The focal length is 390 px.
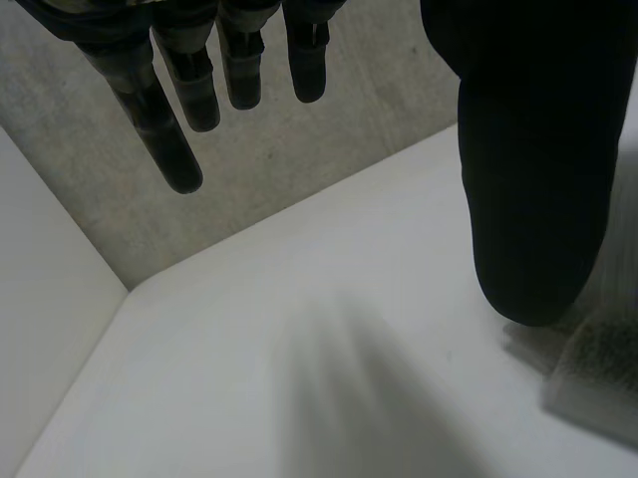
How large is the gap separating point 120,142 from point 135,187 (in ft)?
0.259

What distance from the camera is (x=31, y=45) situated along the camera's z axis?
23.31 inches

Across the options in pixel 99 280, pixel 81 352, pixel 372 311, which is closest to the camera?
pixel 372 311

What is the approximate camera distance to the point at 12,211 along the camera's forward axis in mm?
546

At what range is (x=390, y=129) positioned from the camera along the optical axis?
725 millimetres

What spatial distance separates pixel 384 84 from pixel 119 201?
0.517 meters

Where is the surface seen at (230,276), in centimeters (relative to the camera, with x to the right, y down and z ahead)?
(-13.0, 5.0, 57.0)

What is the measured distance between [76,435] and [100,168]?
1.477 ft

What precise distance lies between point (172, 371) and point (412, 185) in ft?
1.287

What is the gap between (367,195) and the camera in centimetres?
60.8

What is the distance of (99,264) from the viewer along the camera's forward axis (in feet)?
2.261

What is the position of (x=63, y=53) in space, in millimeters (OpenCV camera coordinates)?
(-398, -294, 602)

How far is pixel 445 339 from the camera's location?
278mm

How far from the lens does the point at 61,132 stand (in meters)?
0.641

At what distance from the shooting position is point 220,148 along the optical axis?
0.689 metres

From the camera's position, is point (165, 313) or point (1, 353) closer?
point (1, 353)

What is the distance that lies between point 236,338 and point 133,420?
0.120 m

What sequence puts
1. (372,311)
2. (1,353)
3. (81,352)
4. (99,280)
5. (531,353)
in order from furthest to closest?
(99,280)
(81,352)
(1,353)
(372,311)
(531,353)

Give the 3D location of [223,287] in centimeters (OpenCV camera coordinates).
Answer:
(-13.4, 6.3, 54.5)

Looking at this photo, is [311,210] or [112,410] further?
[311,210]

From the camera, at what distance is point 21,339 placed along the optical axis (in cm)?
45.3

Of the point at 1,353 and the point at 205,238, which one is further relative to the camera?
the point at 205,238

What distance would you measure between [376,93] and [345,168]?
0.474 ft
